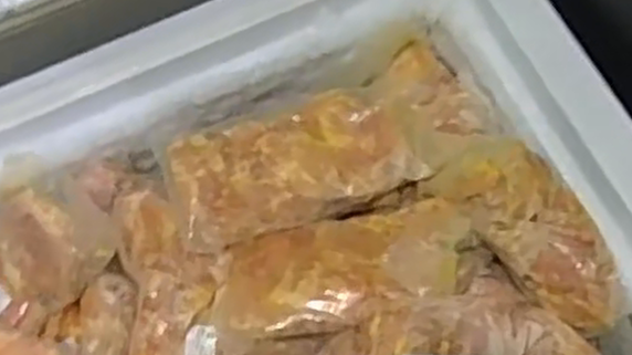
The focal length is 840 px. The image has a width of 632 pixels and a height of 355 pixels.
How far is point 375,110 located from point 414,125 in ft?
0.15

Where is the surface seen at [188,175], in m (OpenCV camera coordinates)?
(-0.128, -0.002, 0.839)

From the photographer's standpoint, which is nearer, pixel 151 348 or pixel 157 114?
pixel 151 348

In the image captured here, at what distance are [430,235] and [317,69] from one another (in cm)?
23.7

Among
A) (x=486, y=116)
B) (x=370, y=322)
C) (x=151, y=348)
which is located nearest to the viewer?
(x=370, y=322)

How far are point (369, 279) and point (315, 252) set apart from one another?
6.5 cm

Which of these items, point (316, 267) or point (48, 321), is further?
point (48, 321)

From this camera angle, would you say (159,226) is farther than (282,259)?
Yes

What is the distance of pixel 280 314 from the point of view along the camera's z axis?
784mm

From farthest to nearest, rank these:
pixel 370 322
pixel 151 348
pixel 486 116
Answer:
pixel 486 116, pixel 151 348, pixel 370 322

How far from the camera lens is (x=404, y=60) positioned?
96.3 cm

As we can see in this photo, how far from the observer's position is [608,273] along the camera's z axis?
0.77 meters

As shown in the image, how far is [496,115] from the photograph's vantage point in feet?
2.93

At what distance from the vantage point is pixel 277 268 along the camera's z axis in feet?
2.70

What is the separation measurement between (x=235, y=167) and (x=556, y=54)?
341 mm

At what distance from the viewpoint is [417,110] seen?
908 mm

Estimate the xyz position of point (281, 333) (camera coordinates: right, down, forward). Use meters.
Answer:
(-0.033, 0.146, 0.781)

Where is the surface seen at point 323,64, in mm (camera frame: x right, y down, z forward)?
(8, -125, 935)

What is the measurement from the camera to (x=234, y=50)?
2.987ft

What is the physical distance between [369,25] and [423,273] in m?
0.29

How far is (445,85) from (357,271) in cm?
26.5

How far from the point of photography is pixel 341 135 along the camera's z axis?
87.7 cm

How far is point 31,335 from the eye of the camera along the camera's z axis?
0.89 m
